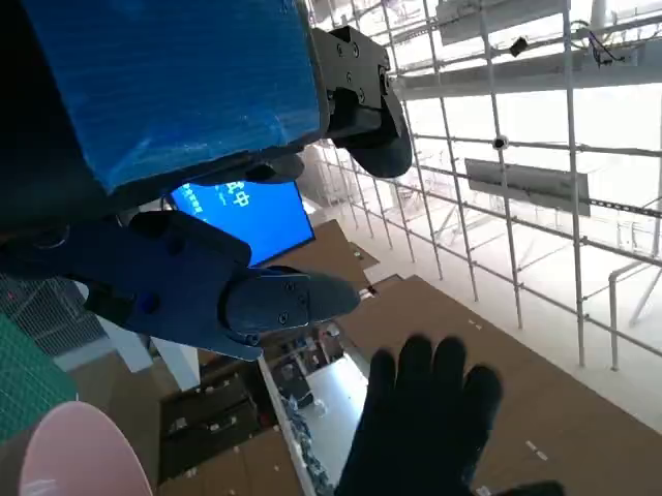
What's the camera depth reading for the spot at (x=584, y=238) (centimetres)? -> around 306.0 centimetres
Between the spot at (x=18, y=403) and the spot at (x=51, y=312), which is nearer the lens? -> the spot at (x=18, y=403)
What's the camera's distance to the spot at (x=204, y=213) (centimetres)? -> around 107.7 centimetres
